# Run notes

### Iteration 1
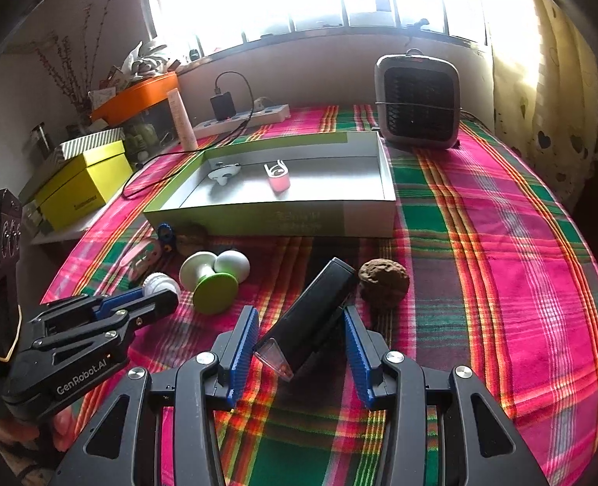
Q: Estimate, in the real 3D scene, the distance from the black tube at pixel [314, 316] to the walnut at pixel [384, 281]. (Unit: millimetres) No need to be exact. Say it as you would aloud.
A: forty-eight millimetres
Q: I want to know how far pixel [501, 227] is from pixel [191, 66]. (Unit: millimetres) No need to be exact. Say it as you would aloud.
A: eight hundred eight millimetres
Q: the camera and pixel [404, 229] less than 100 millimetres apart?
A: no
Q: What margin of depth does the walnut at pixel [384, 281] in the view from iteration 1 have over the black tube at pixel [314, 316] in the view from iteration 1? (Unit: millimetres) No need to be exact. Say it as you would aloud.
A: twenty-two millimetres
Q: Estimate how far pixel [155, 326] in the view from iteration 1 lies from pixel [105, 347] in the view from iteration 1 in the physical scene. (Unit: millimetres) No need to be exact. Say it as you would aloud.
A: seventy-nine millimetres

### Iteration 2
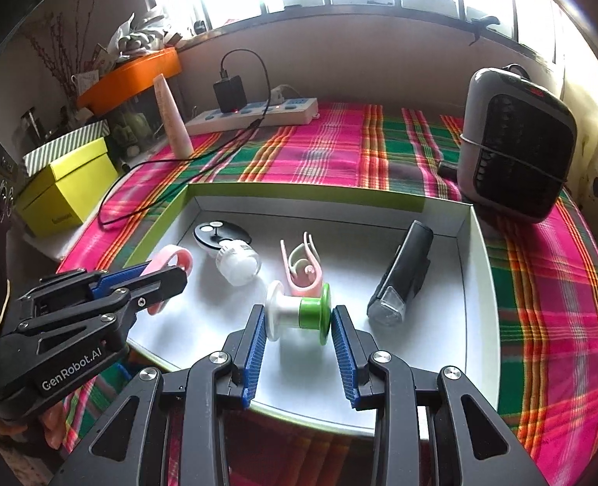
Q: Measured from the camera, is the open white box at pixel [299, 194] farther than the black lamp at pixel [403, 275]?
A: yes
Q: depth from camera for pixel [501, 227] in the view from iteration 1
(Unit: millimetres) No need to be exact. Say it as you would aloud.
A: one hundred sixty-two millimetres
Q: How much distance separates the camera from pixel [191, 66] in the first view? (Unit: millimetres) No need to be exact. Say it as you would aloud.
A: five hundred twenty millimetres
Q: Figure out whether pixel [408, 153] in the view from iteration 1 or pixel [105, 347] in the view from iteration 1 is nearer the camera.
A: pixel [105, 347] in the view from iteration 1
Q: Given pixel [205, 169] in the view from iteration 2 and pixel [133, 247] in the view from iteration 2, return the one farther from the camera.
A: pixel [205, 169] in the view from iteration 2
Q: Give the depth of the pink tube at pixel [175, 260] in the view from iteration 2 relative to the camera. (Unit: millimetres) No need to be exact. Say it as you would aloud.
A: one hundred forty-five millimetres
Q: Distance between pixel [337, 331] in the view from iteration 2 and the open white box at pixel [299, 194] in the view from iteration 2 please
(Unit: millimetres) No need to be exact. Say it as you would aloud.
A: one hundred eleven millimetres
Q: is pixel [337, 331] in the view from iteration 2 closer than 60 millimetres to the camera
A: no
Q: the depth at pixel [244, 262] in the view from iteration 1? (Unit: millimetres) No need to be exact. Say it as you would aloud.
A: one hundred sixty-five millimetres
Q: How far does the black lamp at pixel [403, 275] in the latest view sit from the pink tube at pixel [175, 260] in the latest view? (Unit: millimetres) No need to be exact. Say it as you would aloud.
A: one hundred forty-three millimetres
